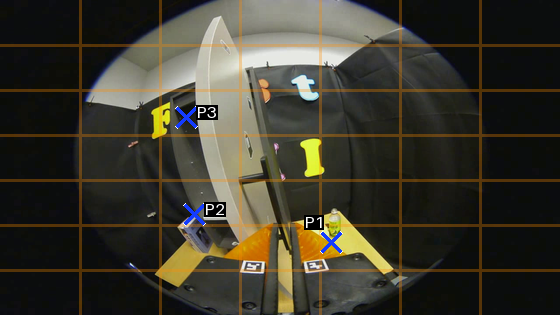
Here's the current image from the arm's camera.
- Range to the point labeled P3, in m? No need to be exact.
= 0.51
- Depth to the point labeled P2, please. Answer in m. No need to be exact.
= 0.83
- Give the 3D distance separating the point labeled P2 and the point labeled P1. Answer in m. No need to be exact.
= 0.91
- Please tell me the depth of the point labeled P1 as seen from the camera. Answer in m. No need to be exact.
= 0.58
